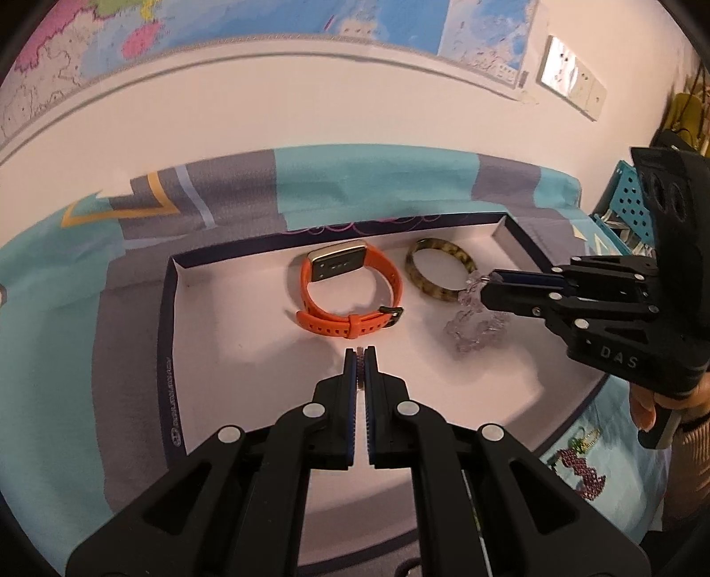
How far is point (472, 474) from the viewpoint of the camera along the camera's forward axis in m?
0.062

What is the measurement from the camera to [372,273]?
0.655 feet

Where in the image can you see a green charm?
[579, 443]

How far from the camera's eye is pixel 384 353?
0.162 meters

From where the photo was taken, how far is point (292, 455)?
2.31 inches

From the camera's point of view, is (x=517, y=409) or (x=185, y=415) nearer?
(x=185, y=415)

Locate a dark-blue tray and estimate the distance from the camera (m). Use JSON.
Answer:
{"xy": [165, 320], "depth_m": 0.125}

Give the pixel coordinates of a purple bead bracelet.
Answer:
(581, 472)

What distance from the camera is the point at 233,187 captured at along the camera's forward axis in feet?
0.722

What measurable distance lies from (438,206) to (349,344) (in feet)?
0.662

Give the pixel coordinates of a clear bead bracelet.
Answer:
[475, 326]

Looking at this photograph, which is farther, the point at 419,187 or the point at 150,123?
the point at 419,187

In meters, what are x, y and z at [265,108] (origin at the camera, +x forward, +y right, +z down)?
(0.195, -0.082, -0.158)

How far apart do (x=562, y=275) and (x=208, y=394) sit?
8.85 inches

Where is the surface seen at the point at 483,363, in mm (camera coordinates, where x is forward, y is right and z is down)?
(167, 86, 53)

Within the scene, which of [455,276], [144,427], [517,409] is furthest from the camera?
[455,276]

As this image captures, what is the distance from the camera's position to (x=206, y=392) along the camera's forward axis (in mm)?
128

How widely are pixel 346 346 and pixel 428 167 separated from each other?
23.2 centimetres

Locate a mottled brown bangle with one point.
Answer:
[437,273]

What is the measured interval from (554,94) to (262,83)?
41.6 cm

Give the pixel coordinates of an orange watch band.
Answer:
[350, 291]

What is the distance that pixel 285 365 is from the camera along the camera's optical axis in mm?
148

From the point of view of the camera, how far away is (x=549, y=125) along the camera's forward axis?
307mm
